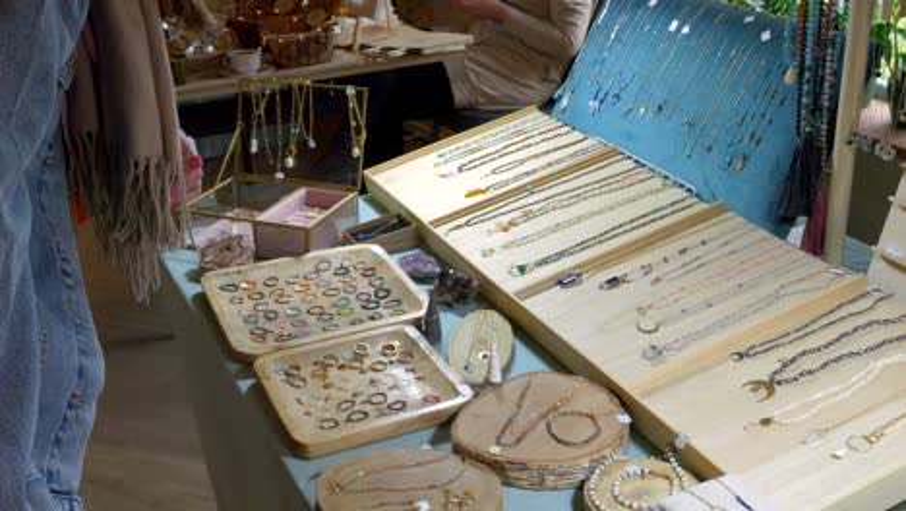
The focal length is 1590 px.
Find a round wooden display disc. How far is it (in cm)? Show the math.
Pixel: (543, 430)
Edges: (453, 434), (628, 426)
Span in pixels = sqrt((628 - 453)**2 + (434 - 426)**2) = 175 px
Actual span ~ 19.2 cm
Depth = focal length * actual span / span in pixels = 1590 * 19.2 / 175 = 174.4 cm
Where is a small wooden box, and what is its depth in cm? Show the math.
Pixel: (361, 390)
Edges: (270, 397), (463, 382)
Span in pixels = sqrt((463 - 270)**2 + (397 - 382)**2) = 194 px
Actual span ~ 22.7 cm
Depth = focal length * actual span / span in pixels = 1590 * 22.7 / 194 = 186.0 cm
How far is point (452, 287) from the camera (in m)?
2.06
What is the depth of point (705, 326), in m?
1.87
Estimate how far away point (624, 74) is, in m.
2.48
